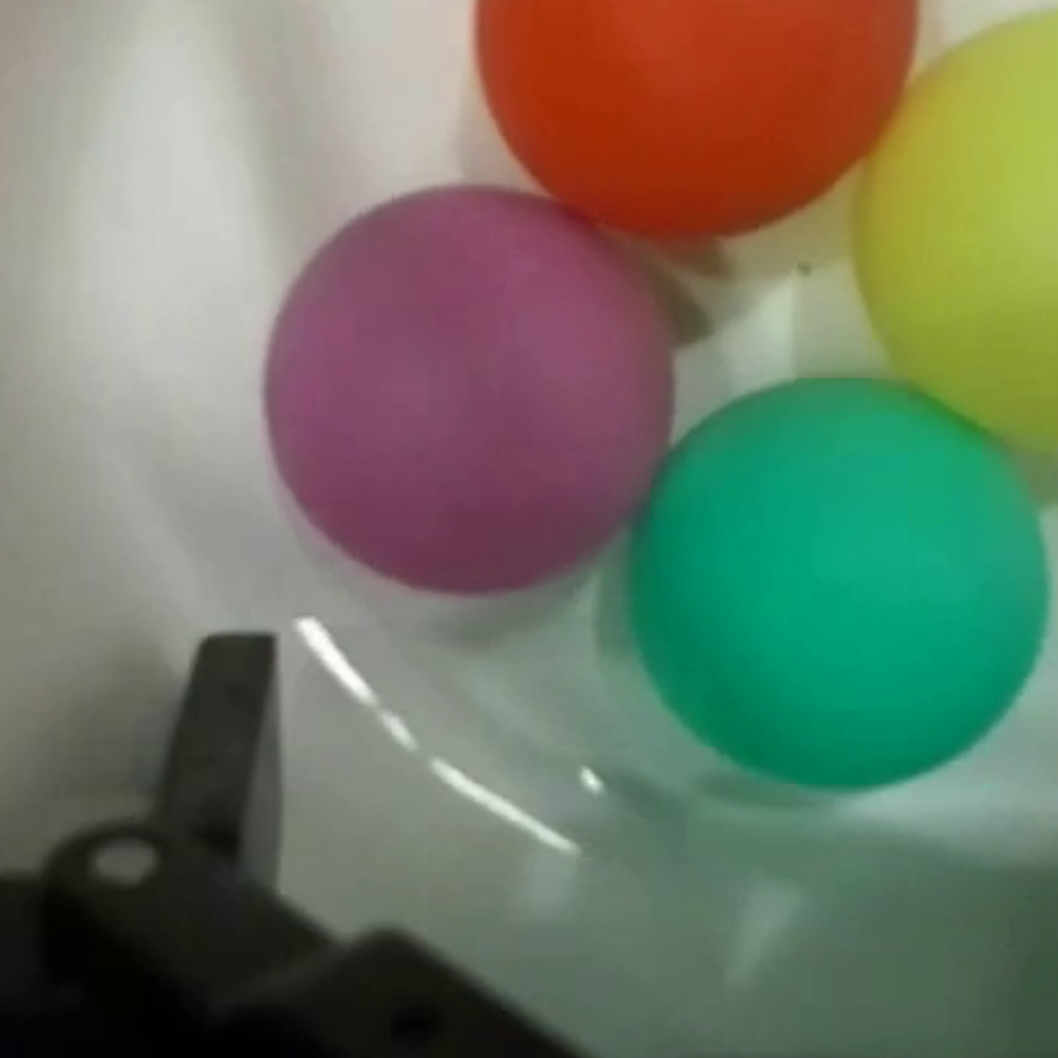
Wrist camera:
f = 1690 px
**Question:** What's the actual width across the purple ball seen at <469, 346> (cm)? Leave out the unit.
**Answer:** 3.7

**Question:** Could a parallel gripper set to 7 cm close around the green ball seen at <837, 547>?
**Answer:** Yes

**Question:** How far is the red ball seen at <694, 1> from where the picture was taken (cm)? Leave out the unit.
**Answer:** 14.0

